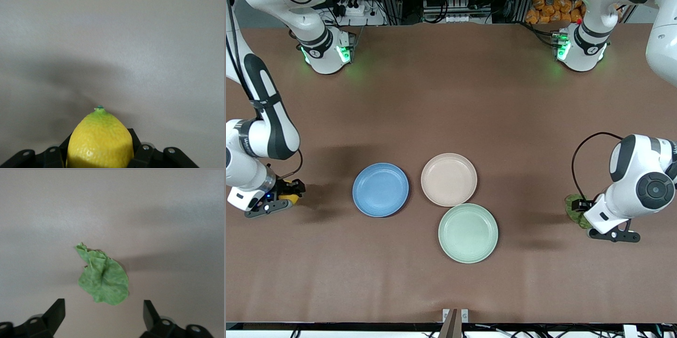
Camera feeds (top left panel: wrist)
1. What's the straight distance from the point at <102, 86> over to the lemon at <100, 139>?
~10.5 centimetres
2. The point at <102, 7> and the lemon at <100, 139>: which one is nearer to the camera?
The lemon at <100, 139>
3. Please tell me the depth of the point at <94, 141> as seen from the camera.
~9.6 centimetres
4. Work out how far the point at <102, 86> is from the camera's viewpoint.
~19.5 centimetres
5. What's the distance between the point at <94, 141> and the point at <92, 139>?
~0.2 centimetres
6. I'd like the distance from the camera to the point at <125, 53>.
~19.1 centimetres
